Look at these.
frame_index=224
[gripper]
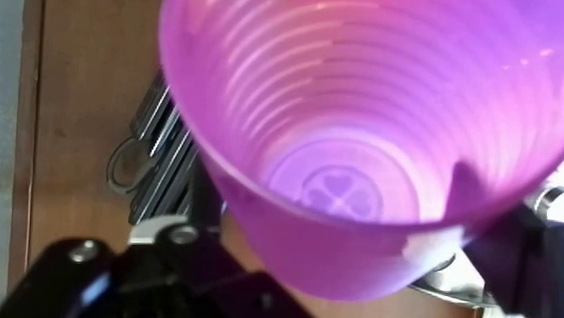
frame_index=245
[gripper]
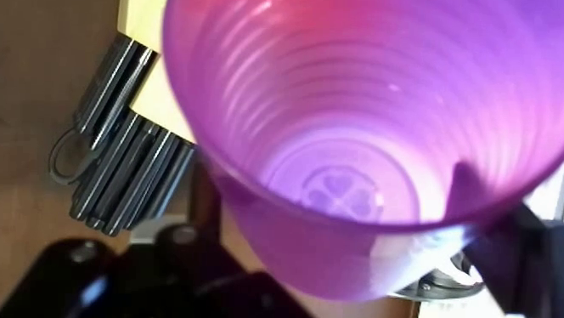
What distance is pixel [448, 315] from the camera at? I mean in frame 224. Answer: 84 cm.
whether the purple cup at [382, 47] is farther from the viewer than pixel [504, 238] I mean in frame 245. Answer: Yes.
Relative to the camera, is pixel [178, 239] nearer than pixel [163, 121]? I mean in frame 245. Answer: Yes.
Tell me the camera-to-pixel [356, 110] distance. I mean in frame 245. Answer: 20 cm.
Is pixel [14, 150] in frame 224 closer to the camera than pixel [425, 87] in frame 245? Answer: No.
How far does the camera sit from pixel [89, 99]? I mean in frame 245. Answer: 62 cm.
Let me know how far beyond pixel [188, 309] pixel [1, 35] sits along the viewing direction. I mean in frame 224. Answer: 57 cm.
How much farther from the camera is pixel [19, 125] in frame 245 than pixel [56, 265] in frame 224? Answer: 57 cm.
